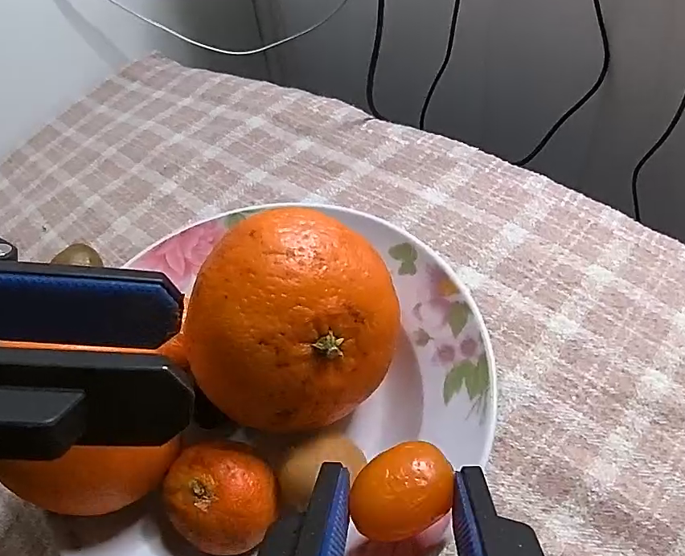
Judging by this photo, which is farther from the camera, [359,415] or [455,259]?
[455,259]

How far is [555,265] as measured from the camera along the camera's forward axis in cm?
22.1

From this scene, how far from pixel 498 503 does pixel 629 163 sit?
30.9 centimetres

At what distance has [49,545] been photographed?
6.35 inches

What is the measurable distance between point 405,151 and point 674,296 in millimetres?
172

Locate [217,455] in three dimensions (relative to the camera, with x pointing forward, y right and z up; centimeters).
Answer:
(14.4, -4.0, -5.4)

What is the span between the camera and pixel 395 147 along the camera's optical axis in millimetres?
297

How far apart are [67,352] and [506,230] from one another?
212 millimetres

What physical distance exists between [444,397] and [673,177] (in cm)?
29.6

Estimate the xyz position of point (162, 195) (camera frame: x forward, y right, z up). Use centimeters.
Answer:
(30.2, -11.5, 5.5)

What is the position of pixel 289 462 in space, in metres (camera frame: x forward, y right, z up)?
(0.147, -0.018, -0.057)

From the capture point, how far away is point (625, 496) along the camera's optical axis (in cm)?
14.5

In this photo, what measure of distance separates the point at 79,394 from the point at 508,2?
0.392 m

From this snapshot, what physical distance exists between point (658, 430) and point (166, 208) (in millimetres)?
287

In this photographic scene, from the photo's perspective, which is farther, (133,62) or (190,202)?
(133,62)

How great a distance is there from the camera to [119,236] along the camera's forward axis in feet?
0.933

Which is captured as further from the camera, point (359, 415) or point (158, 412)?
point (359, 415)

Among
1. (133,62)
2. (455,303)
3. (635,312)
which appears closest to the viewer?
(455,303)

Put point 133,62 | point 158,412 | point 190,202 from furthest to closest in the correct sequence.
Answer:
point 133,62 > point 190,202 > point 158,412

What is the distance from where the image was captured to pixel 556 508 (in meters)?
0.148

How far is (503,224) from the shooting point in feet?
0.792

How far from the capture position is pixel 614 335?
0.191m

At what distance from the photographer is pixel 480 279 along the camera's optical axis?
0.221 m
